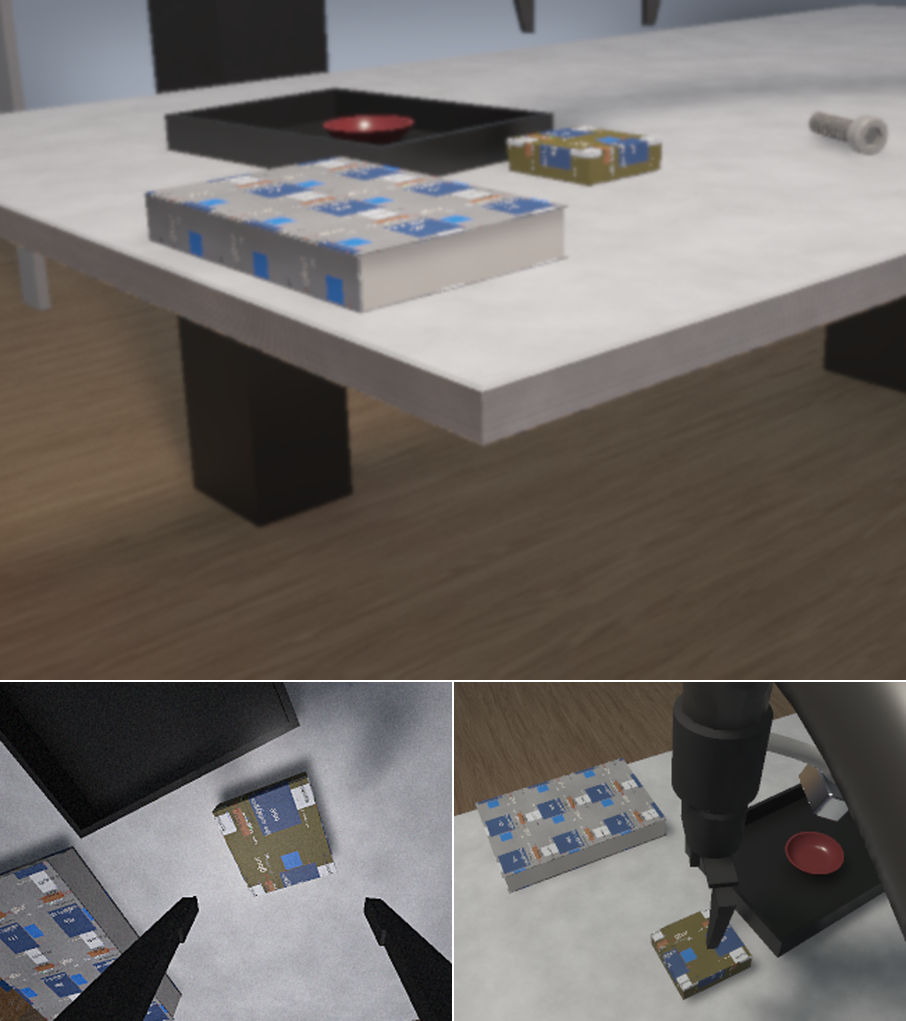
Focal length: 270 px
<question>i need the depth for the box at x=276, y=835
(in cm) No need to be exact. Spell it out.</question>
<answer>Twenty-two centimetres.</answer>
<question>ok so pixel x=334, y=721 and pixel x=341, y=1007, which one is further away from the camera in this shot</question>
<answer>Pixel x=341, y=1007.</answer>
<question>How far apart are the book at x=46, y=932 and the box at x=276, y=835 in real space, point to point in cm? No need to be exact. Spell it out.</question>
<answer>Twenty-six centimetres.</answer>
